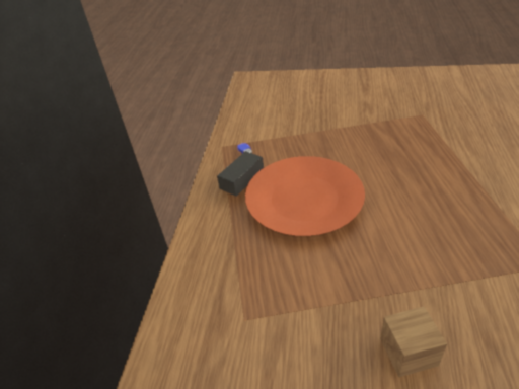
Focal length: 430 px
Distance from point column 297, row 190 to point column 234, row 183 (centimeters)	9.7
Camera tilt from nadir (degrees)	48
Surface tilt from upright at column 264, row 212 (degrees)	75
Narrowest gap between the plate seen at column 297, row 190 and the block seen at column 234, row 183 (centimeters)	0.6
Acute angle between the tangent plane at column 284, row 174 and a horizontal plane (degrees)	20
